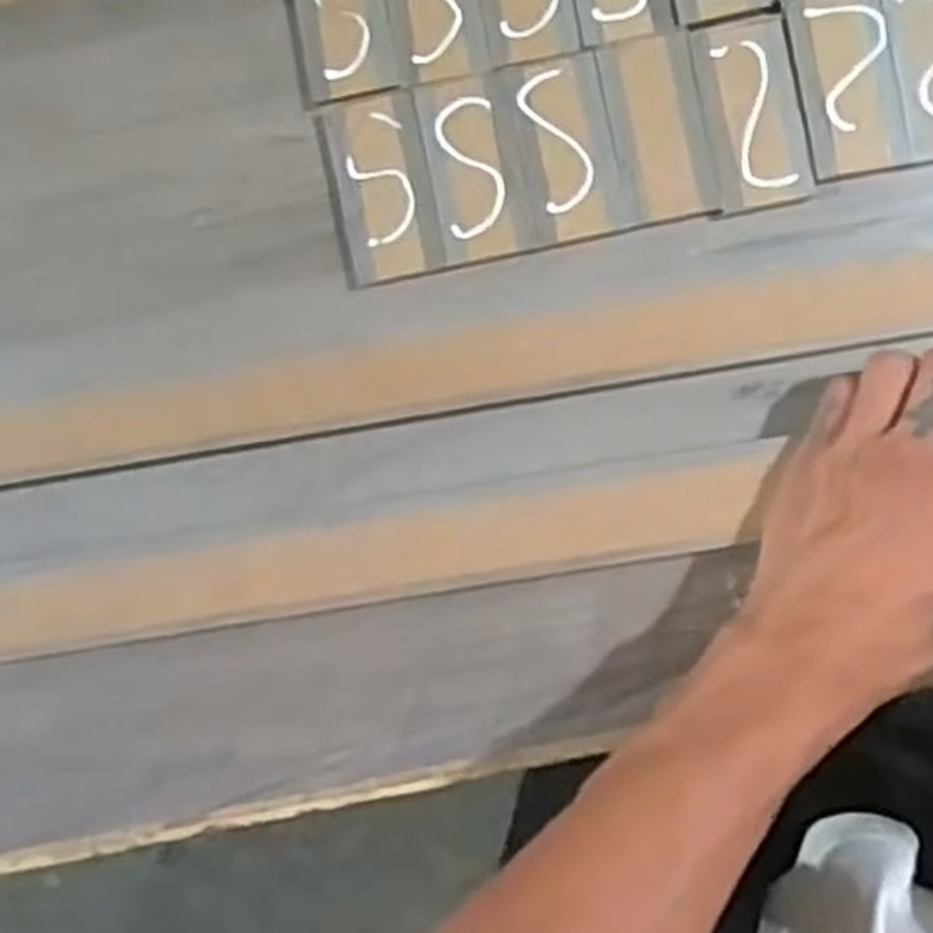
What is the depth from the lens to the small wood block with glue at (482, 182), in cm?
46.9
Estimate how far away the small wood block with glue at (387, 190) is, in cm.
47.7
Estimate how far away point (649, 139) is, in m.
0.467
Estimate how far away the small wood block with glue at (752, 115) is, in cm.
46.8
